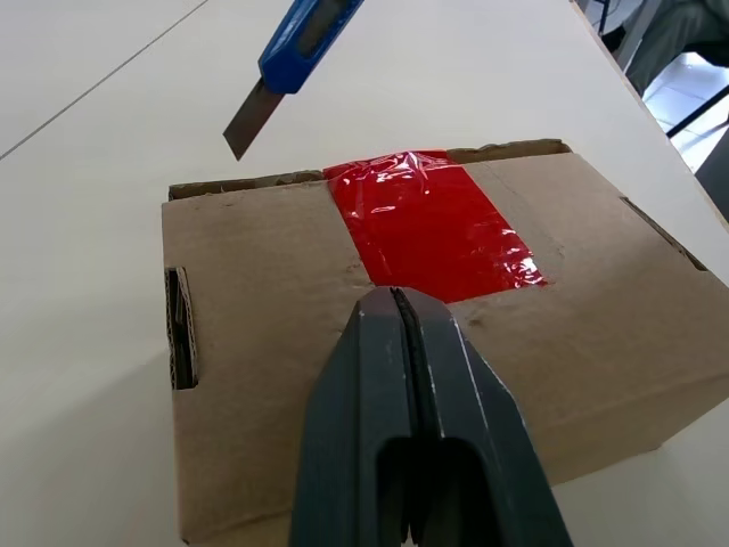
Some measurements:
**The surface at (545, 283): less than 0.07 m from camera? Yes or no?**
No

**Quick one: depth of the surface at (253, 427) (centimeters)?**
8.4 cm

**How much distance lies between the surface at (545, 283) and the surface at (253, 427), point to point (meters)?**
0.079 m

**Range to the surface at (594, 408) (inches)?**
3.6 in

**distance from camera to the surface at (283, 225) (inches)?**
4.9 in

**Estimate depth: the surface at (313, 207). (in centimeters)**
13.1 cm

